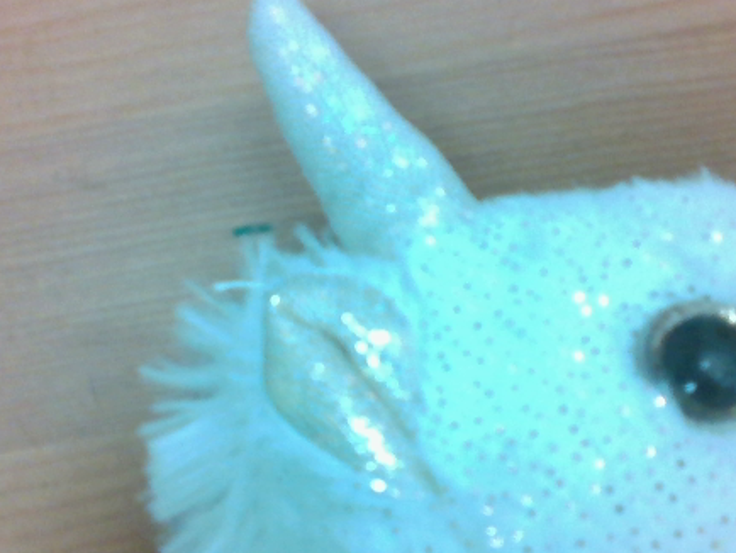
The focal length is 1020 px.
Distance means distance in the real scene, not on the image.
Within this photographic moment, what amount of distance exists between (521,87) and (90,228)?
2.11 inches

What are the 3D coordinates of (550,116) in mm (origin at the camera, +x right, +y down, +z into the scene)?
(22, -19, 123)

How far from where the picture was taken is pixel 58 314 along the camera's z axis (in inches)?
4.72

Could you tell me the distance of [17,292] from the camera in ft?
0.39

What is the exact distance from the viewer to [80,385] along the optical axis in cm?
11.9

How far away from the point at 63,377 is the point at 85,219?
0.061 ft

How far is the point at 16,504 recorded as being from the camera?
4.65 inches

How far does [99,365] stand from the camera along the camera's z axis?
0.393ft

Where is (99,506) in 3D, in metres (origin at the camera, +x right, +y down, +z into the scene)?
(-0.031, 0.027, 0.118)

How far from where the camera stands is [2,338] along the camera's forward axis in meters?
0.12

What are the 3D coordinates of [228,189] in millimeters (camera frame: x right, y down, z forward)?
(-16, -10, 122)

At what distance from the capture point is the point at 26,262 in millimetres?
120

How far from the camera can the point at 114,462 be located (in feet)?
0.39

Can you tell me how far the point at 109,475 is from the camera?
11.9 centimetres
